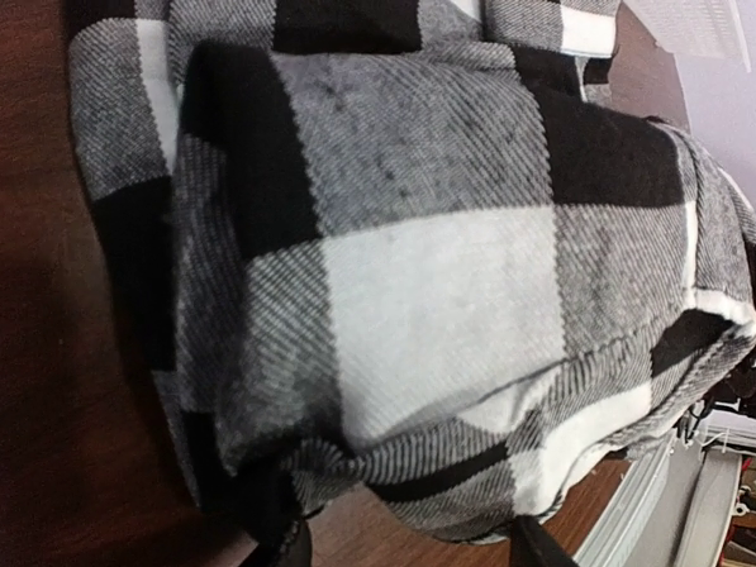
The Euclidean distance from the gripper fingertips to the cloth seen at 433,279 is 6.9cm.
